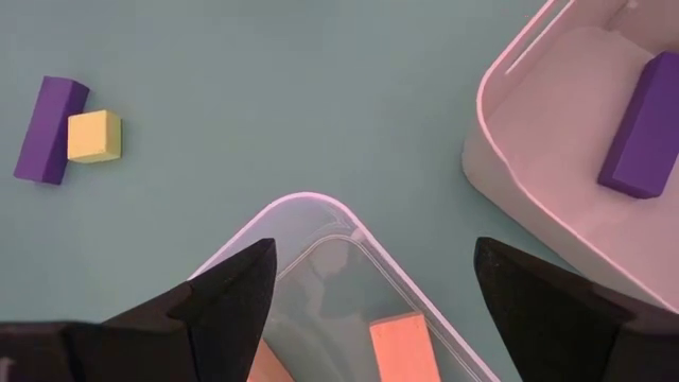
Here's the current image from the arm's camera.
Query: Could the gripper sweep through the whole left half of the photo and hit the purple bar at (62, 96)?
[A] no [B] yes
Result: [B]
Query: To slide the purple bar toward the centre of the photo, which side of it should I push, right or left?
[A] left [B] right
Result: [A]
